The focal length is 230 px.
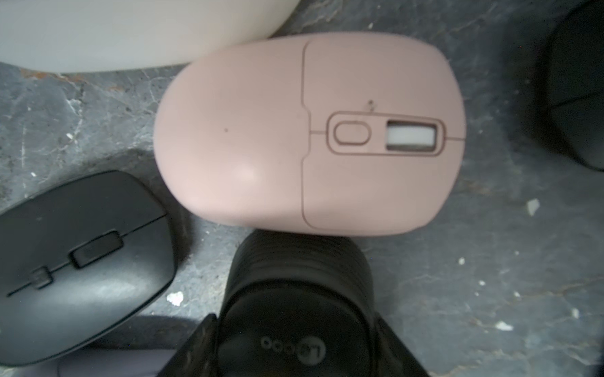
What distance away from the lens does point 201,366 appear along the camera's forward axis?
0.240ft

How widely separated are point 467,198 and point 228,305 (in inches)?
3.85

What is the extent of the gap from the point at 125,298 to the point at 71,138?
0.074 meters

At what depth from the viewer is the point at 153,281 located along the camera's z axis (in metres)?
0.087

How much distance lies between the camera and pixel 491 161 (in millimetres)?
91

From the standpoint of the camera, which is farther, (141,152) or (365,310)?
(141,152)

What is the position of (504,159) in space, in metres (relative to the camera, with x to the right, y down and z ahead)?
(0.078, -0.010, 0.090)

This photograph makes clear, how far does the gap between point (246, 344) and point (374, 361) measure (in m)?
0.043

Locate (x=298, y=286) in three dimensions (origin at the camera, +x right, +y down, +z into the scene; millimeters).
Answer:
(-1, 28, 70)

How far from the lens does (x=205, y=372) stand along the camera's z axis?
0.077 m

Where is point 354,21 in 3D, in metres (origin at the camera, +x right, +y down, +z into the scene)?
(0.020, -0.060, 0.090)

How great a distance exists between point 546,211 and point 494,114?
4.1 centimetres

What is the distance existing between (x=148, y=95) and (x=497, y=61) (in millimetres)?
140

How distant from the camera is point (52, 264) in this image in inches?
3.10

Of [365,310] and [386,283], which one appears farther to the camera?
[386,283]

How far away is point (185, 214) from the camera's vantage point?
4.00 inches

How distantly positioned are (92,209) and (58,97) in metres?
0.059

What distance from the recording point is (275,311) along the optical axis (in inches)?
2.73

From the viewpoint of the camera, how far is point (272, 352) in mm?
70

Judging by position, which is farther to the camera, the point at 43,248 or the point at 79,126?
the point at 79,126

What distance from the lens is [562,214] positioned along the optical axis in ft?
0.297
